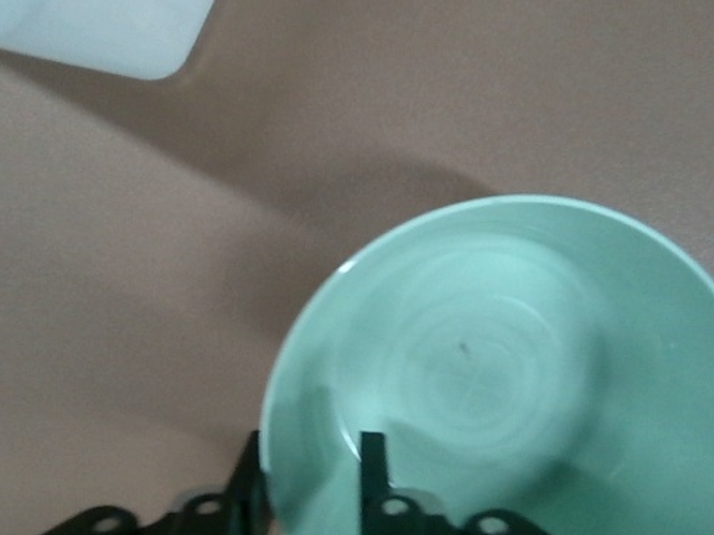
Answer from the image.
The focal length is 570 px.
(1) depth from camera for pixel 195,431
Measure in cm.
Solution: 18.2 cm.
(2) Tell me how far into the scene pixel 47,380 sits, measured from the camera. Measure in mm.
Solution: 179 mm.
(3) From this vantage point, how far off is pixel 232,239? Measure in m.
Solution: 0.172 m.
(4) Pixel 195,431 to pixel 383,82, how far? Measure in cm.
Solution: 12.3 cm.
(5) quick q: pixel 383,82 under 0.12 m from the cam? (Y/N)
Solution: N.
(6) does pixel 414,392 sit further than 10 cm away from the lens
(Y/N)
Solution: Y.
